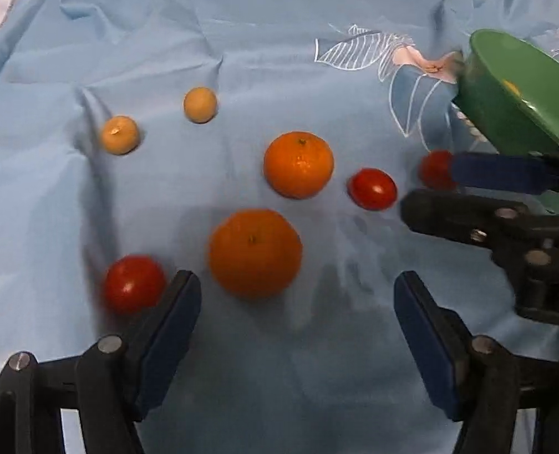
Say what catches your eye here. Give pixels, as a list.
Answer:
- blue flowered cloth [245, 37]

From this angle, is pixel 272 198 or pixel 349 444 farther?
pixel 272 198

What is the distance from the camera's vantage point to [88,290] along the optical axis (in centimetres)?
13.6

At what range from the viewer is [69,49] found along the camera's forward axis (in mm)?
265

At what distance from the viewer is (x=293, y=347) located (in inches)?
6.43

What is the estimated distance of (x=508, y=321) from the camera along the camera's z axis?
0.161 metres

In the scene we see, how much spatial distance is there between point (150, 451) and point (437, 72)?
0.360m

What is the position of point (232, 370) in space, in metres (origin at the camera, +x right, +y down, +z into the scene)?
(-0.024, 0.070, 0.154)

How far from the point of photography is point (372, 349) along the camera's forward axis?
16.4 cm

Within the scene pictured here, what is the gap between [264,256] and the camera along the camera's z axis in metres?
0.151

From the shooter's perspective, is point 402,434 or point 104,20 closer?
point 402,434

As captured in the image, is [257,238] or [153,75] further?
[153,75]

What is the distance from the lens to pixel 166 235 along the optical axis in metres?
0.189

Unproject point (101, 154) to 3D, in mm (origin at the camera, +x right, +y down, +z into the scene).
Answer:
(-119, -45, 200)

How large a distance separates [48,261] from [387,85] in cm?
29.1

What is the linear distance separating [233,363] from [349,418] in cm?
6.1

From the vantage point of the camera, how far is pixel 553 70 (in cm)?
26.3

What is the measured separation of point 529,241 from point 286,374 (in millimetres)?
122
